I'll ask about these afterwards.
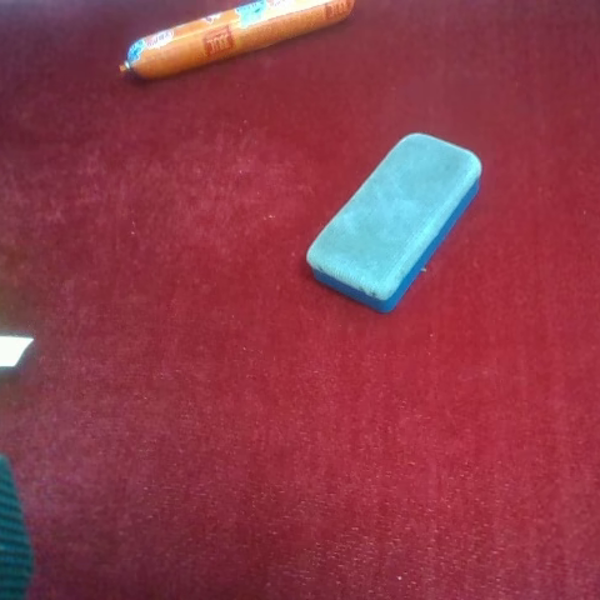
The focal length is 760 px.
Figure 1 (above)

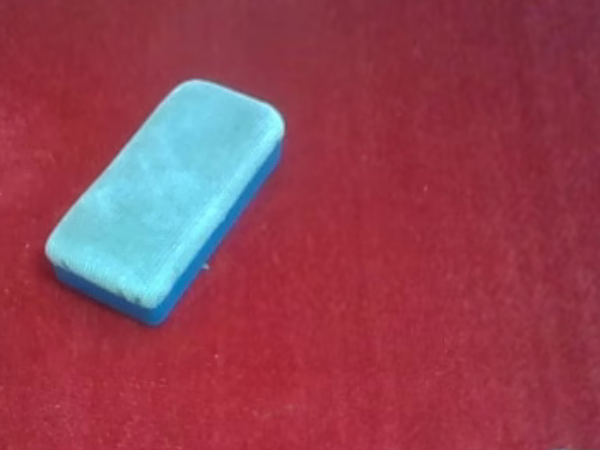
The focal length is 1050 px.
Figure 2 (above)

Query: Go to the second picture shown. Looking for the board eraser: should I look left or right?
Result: Left.
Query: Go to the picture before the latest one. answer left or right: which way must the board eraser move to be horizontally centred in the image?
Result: Left.
